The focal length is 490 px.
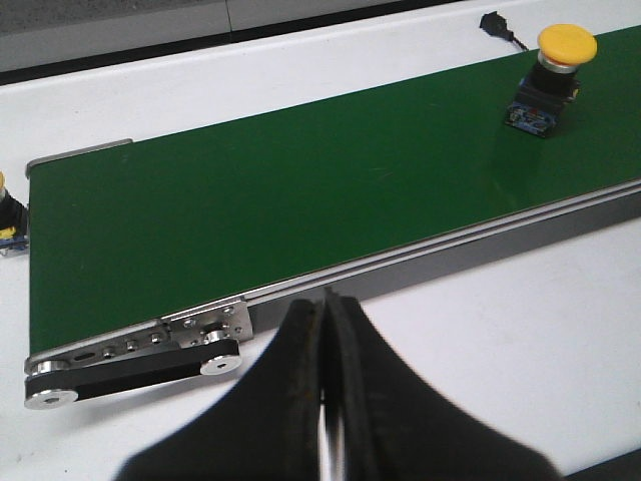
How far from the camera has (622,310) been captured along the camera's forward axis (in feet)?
1.227

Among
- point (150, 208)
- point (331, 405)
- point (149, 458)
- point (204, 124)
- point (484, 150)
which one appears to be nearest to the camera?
point (149, 458)

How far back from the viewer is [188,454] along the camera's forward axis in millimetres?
61

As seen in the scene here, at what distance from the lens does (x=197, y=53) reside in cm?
54.0

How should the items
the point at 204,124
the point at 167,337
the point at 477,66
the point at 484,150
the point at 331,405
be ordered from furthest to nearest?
the point at 204,124, the point at 477,66, the point at 484,150, the point at 167,337, the point at 331,405

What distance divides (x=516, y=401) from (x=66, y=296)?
0.997ft

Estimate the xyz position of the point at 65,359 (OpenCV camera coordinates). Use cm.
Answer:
(-15.1, 8.3, 29.2)

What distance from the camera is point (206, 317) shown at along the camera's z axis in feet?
1.024

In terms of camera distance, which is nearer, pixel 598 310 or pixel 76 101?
pixel 598 310

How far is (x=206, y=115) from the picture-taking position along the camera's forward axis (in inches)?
19.26

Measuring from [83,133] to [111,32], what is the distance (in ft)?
0.375

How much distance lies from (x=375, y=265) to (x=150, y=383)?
0.162 m

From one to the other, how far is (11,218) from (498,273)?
38.0 centimetres

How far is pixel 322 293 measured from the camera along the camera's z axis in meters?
0.344

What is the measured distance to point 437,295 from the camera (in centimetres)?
38.3

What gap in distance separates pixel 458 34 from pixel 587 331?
350 millimetres

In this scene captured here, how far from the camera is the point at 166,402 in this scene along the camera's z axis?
34.0 centimetres

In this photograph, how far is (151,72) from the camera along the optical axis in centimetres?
52.3

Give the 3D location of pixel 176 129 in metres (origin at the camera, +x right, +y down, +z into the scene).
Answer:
(-0.141, -0.086, 0.479)

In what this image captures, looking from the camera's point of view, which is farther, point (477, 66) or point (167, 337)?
point (477, 66)

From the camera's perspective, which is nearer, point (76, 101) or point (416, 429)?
point (416, 429)

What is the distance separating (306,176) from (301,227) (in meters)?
0.044

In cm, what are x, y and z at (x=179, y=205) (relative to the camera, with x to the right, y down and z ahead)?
(-10.0, -0.9, 34.7)
